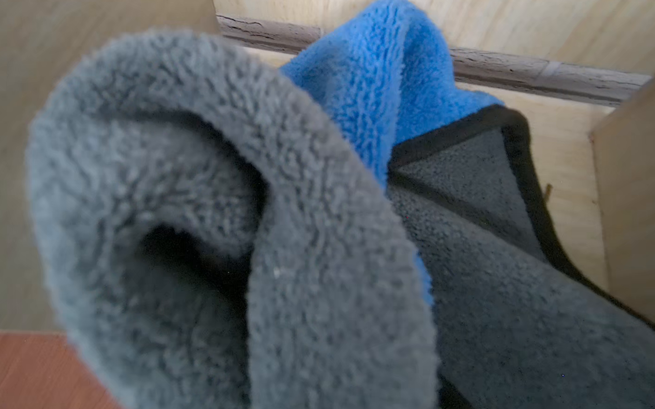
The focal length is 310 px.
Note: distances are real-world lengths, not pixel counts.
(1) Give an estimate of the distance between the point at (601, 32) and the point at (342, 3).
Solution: 92 millimeters
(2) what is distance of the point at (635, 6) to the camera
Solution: 107 millimeters
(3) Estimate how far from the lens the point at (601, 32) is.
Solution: 116 millimeters
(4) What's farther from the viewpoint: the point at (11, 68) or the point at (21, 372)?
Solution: the point at (21, 372)
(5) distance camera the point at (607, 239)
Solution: 126 millimeters
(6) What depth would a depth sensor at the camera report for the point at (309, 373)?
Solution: 51 millimeters
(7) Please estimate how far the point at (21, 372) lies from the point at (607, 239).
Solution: 503 millimeters
